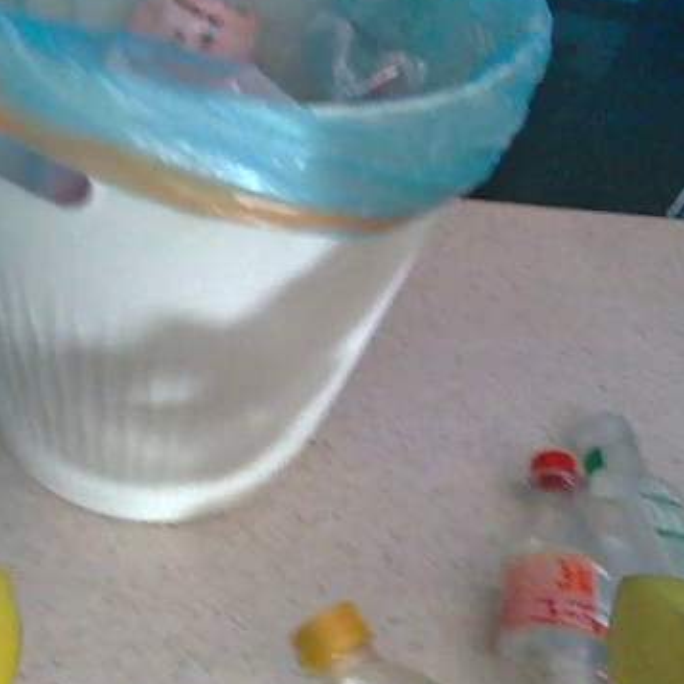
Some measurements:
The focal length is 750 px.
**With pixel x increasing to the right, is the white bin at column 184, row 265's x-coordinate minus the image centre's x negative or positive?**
Negative.

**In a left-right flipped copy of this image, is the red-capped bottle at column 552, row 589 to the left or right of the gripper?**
Left.

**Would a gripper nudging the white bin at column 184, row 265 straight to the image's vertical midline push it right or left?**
Right.

